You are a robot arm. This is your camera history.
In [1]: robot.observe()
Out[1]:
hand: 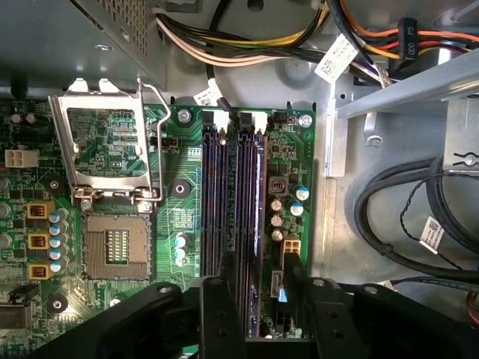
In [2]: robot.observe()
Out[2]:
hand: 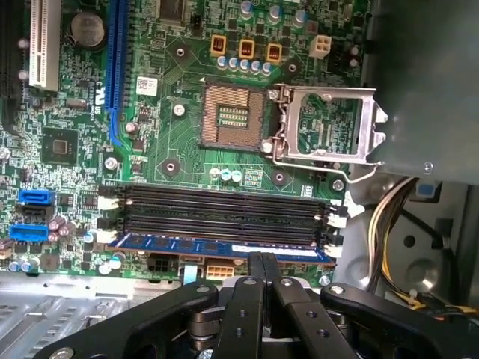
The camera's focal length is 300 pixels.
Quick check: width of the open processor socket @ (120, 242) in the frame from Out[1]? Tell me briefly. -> Maybe 4.1 cm.
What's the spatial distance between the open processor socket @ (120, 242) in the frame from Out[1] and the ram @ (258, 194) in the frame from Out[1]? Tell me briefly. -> Estimated: 8.9 cm.
